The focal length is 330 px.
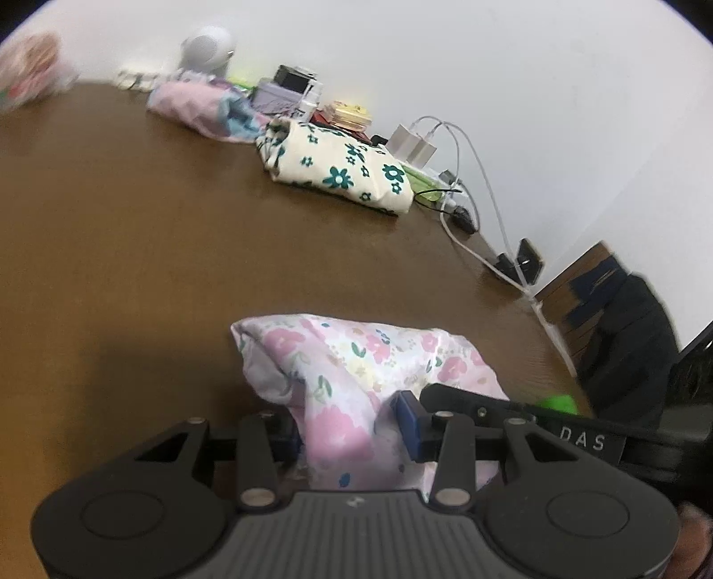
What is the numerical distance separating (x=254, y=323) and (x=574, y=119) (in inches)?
36.99

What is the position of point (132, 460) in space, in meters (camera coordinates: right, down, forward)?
(-0.055, 0.034, 0.062)

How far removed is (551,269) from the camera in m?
1.071

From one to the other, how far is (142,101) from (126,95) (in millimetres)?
39

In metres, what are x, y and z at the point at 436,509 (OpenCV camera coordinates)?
(0.015, 0.036, 0.055)

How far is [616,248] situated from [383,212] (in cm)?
100.6

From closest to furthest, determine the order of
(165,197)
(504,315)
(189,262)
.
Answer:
(189,262) < (165,197) < (504,315)

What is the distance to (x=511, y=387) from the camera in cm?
30.8

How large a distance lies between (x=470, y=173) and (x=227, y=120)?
1.942ft

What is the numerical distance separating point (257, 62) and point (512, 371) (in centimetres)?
60.2

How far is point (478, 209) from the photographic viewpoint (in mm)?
805

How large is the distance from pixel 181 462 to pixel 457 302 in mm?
334

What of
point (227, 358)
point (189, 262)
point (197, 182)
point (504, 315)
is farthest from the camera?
point (504, 315)

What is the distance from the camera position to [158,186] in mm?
232

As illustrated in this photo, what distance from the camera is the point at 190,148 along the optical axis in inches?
11.52

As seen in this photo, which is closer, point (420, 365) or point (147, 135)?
point (420, 365)

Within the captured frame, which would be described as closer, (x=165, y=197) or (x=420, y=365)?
(x=420, y=365)

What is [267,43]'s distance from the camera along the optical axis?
39.3cm

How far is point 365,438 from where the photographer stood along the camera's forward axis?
119 millimetres

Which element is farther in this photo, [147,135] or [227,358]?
[147,135]

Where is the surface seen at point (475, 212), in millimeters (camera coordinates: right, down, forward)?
(228, -211, 596)

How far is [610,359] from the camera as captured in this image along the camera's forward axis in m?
0.616

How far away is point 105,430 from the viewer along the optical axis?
0.114 meters
